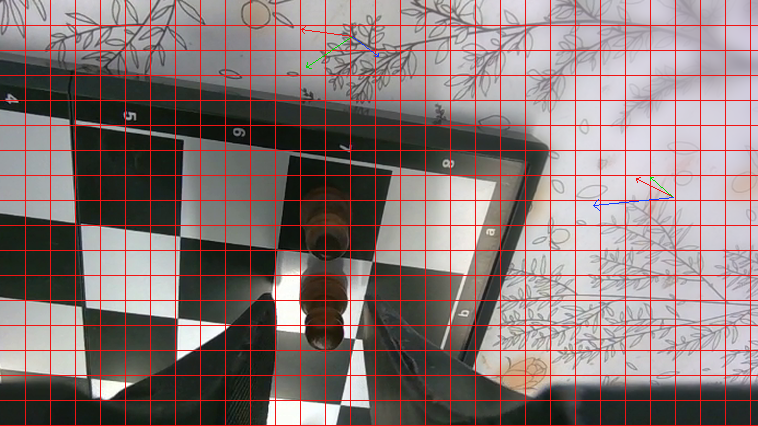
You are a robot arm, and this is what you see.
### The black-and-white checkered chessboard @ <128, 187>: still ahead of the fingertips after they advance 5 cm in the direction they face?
No

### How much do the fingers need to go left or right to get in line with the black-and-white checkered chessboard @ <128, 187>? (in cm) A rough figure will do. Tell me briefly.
About 6 cm to the left, I think.

